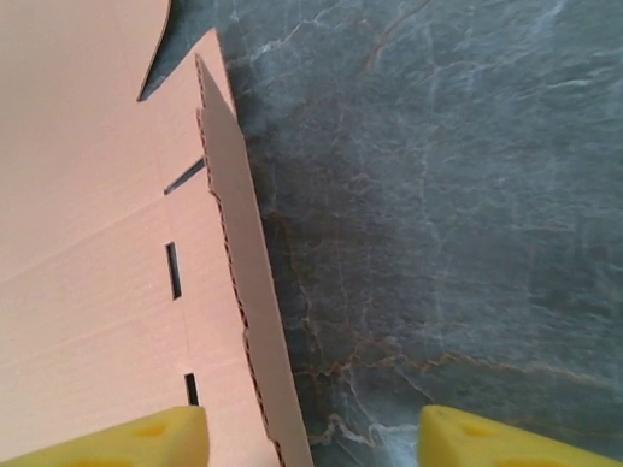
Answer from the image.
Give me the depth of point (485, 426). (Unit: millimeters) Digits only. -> 79
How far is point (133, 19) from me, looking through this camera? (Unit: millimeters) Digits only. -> 185
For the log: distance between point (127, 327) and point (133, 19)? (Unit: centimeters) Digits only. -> 11.8
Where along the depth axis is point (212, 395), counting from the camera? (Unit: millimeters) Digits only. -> 145
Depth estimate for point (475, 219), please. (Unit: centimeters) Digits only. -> 11.7
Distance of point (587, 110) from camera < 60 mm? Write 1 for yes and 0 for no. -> 0
